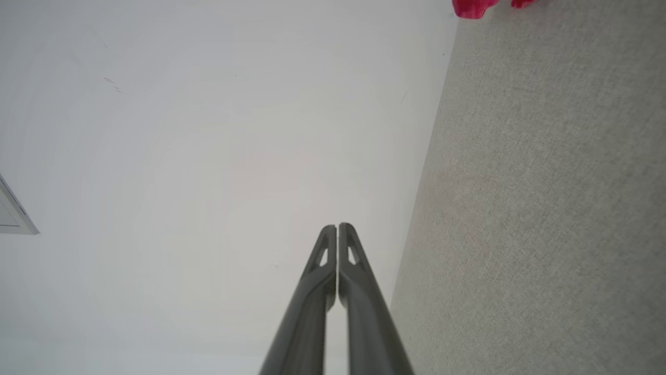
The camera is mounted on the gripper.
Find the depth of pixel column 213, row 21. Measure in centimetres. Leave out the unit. 44.0
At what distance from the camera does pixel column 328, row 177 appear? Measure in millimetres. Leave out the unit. 567
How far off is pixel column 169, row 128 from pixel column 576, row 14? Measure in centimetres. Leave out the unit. 59.7
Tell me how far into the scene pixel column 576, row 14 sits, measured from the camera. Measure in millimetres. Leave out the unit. 145
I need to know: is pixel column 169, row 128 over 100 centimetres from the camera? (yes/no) No.
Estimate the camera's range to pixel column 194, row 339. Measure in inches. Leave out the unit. 28.7
